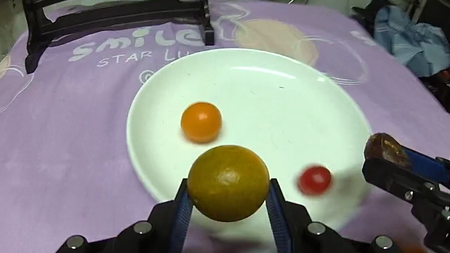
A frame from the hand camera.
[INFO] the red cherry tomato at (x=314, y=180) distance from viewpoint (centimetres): 18.2
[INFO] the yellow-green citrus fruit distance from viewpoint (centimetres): 10.6
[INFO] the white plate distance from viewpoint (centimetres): 30.7
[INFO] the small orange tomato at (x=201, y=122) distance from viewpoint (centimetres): 20.8
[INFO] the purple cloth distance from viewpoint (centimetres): 19.5
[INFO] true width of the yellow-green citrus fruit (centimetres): 4.1
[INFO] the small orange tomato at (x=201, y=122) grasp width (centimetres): 3.9
